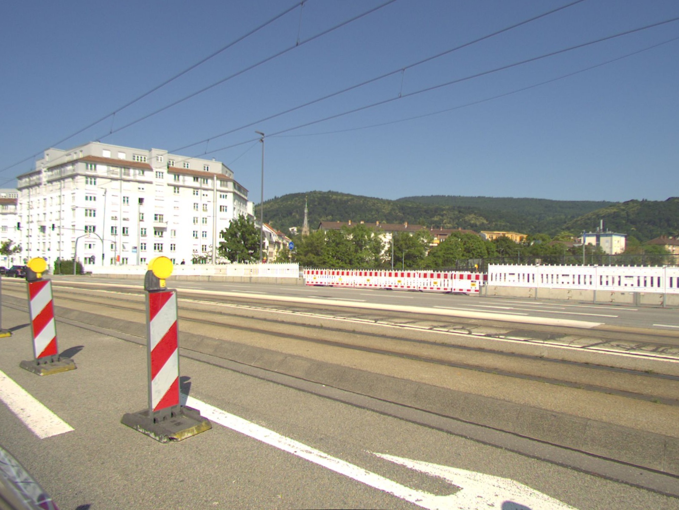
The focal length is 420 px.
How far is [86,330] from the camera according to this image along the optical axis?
873cm

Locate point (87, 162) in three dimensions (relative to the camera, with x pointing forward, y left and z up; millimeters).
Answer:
(76576, 45319, 16073)

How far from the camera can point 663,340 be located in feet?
21.9

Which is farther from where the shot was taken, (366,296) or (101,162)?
(101,162)

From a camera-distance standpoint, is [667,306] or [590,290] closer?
[667,306]

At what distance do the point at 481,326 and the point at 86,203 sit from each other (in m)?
84.4

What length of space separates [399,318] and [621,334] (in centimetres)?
413

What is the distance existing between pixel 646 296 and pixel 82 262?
83425mm

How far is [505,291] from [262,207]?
23092 millimetres

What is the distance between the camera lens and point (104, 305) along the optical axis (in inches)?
490

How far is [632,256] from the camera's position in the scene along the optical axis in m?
22.7

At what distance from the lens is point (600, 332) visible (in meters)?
7.53

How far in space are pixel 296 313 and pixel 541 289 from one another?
39.5ft

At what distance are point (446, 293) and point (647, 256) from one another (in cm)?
1065

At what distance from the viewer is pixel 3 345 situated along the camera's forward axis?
7.45 meters

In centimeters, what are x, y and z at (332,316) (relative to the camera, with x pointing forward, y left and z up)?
(968, 17, -136)

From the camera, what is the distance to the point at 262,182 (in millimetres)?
36179

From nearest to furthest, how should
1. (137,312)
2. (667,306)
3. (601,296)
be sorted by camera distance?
(137,312), (667,306), (601,296)

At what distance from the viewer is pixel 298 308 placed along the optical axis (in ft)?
37.8

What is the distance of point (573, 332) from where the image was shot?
744 cm

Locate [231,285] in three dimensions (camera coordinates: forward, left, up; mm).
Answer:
(30926, 7876, -2176)

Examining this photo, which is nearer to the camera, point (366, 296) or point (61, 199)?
point (366, 296)

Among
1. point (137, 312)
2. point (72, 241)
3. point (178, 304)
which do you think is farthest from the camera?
point (72, 241)
